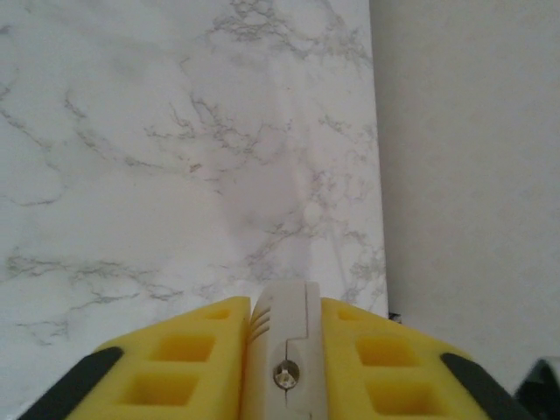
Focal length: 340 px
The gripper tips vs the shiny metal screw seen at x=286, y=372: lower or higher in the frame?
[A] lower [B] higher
B
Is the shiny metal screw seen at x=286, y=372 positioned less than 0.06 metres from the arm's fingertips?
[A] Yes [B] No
A
